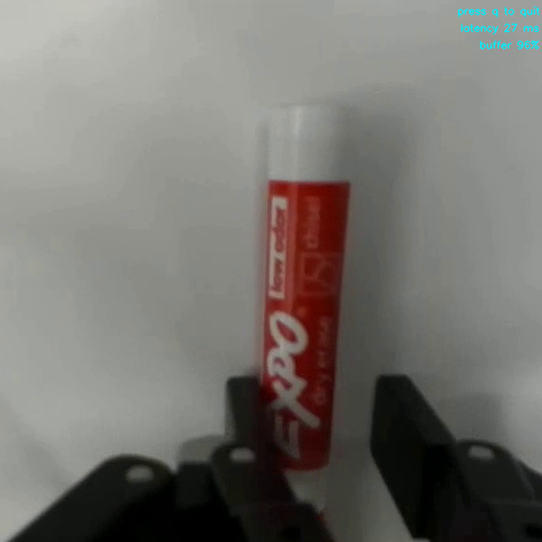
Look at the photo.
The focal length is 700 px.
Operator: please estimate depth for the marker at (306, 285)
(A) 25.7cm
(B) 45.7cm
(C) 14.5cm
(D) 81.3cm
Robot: C
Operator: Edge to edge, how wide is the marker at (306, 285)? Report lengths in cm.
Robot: 1.6cm
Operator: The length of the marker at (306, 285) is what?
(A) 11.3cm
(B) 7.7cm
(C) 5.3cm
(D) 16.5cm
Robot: B
